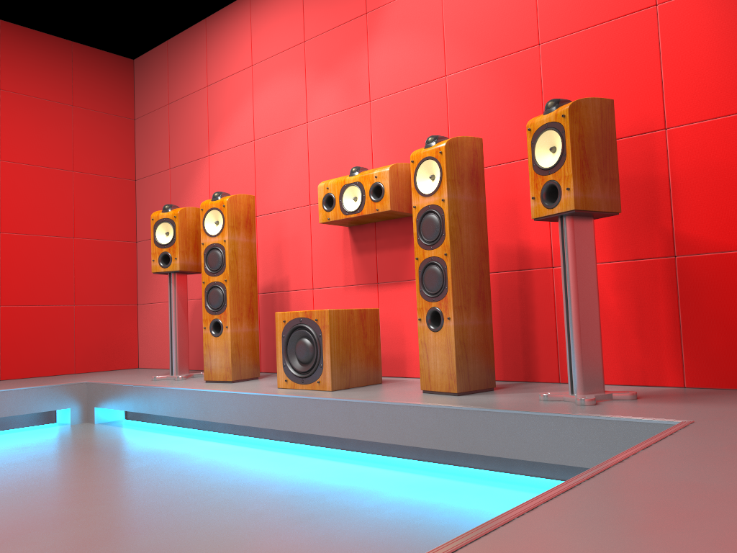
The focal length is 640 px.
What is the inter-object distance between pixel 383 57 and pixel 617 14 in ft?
4.13

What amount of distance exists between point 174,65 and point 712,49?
12.2ft

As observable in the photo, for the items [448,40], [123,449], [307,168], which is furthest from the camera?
[307,168]

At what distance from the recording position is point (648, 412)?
6.19 ft

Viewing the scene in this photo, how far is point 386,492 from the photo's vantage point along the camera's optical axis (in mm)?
2049

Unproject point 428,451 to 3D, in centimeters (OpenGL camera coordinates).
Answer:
(23, -68, -247)

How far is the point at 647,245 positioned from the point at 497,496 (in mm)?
1205

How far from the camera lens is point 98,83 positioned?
4.96 metres

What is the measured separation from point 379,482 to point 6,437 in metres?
2.39

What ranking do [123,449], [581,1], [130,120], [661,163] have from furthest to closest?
[130,120] → [123,449] → [581,1] → [661,163]

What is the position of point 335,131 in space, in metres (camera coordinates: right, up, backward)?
(-0.19, 0.83, -3.67)

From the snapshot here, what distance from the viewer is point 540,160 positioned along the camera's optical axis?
7.42 ft

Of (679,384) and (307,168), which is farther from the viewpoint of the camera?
(307,168)

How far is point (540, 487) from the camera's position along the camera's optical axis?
2043 millimetres

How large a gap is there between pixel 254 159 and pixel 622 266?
8.11 feet

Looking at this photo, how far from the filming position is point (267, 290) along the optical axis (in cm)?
403

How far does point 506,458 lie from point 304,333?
110cm

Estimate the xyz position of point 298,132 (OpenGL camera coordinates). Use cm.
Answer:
(-43, 87, -388)

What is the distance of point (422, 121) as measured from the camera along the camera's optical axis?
3.27m

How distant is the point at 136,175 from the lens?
5.13 meters

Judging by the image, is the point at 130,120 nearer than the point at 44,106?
No

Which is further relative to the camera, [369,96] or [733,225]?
[369,96]

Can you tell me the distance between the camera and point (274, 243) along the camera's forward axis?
13.1 feet
